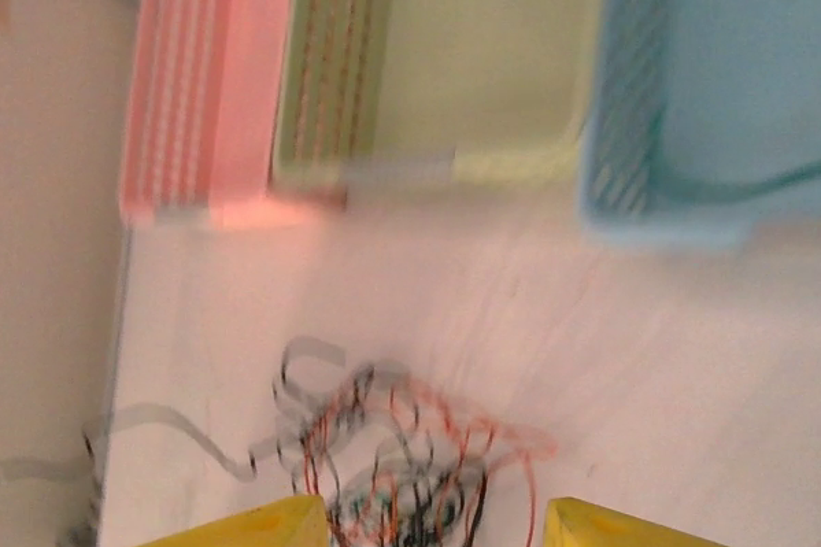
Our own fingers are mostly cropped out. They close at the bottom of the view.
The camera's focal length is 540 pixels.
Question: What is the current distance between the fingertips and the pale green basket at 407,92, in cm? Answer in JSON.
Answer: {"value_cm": 35.3}

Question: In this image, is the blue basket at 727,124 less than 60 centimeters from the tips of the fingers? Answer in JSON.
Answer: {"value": true}

